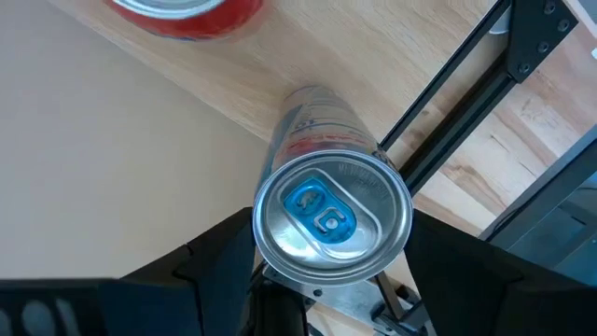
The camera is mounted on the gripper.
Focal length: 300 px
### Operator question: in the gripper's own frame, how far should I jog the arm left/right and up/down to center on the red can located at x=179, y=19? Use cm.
4.8 cm to the left / 6.6 cm up

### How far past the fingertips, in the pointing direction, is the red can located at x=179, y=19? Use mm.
~5 mm

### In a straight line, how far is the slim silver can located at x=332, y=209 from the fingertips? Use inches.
~0.6 in

